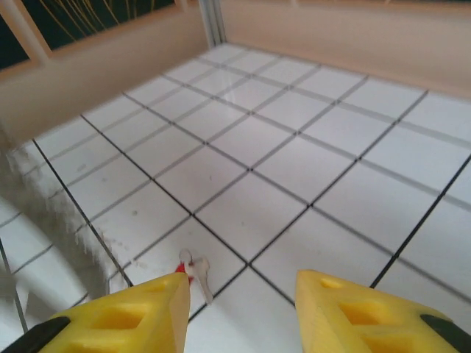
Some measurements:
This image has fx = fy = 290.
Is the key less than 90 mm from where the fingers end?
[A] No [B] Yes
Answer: A
